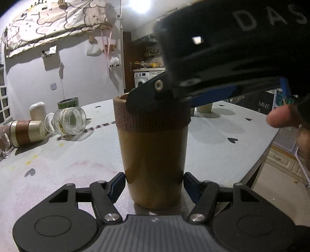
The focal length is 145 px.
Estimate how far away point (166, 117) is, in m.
0.10
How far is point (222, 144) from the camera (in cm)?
28.2
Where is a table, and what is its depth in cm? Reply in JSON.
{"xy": [223, 139], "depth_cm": 29.7}
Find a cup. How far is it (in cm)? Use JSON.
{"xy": [153, 155], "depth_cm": 11.4}
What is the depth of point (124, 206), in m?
0.16
